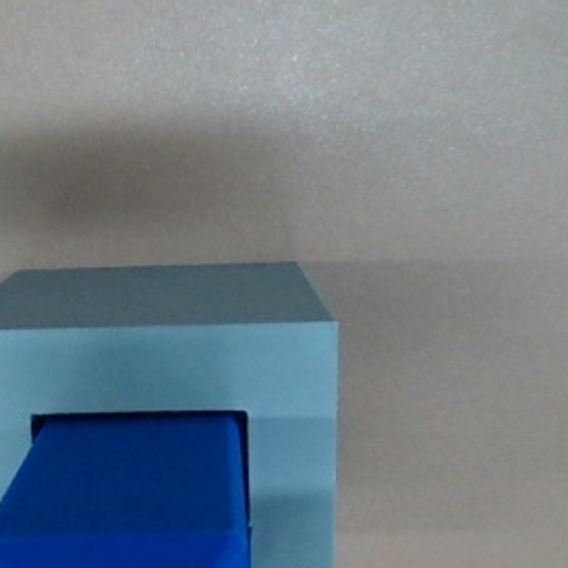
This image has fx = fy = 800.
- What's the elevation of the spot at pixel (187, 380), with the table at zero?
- 7.8 centimeters
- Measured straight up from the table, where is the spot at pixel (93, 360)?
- 7.8 centimeters
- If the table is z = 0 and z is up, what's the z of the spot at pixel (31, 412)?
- 7.8 centimeters
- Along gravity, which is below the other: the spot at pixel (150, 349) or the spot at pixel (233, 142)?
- the spot at pixel (233, 142)
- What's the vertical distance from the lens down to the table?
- 25.1 centimeters
